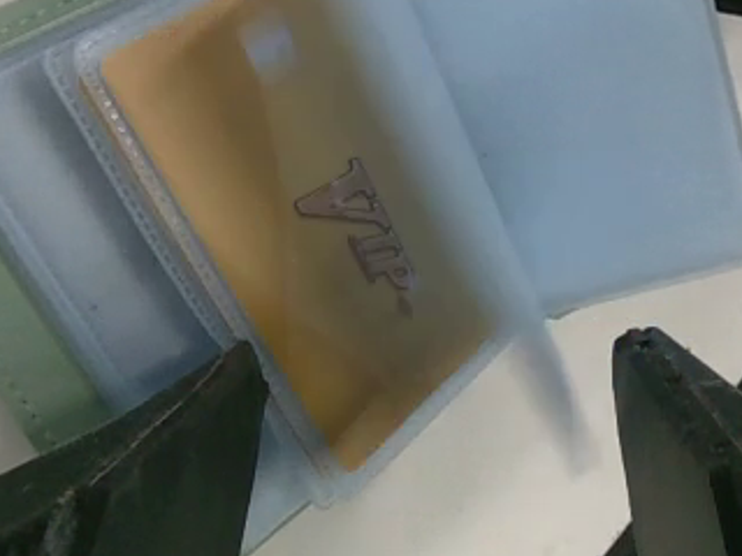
> Can you tell how far the gold card at (258, 121) is from the camera? A rough figure will do. Don't use digits.
Fourteen centimetres
> From the jaws, how far left or right is the gold card at (258, 121)? A rough figure will do. Don't use digits.
Three centimetres left
